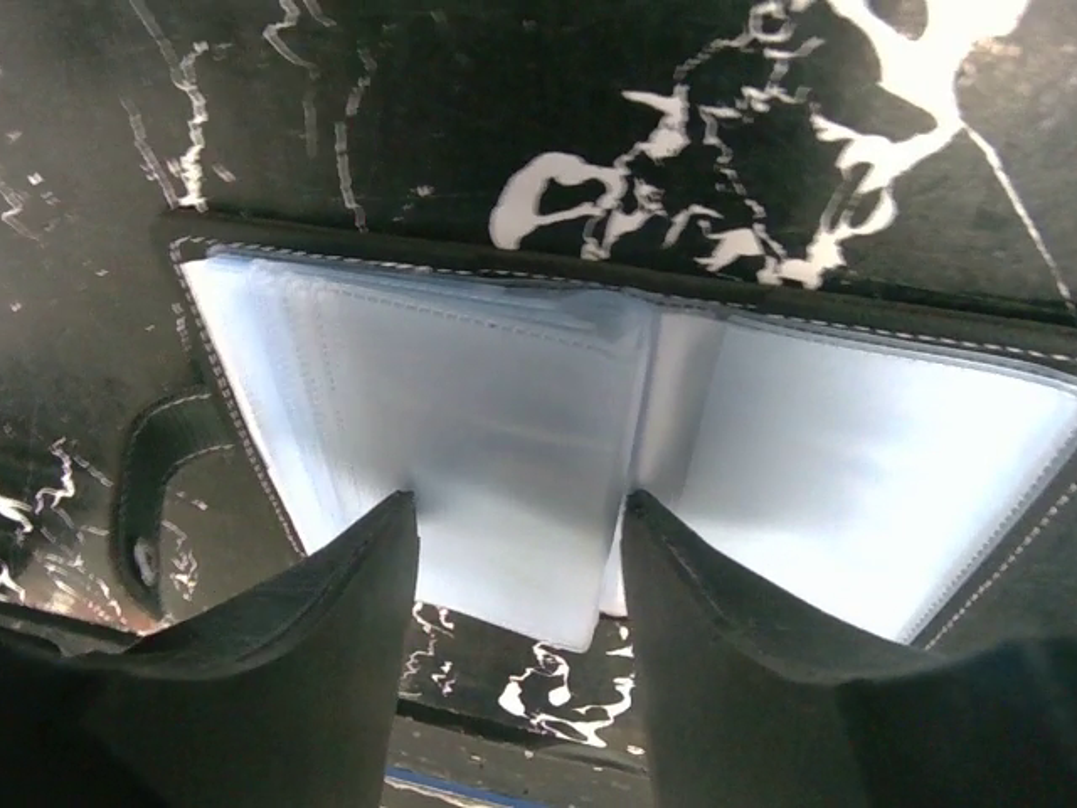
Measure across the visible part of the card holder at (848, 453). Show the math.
Physical size ≈ 14.4 cm
Edge pixels: (251, 433), (1023, 511)
Size in the image = √((1023 − 251)² + (511 − 433)²) = 776 px
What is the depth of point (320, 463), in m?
0.153
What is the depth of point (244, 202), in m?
0.118
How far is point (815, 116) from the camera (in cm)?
9.0
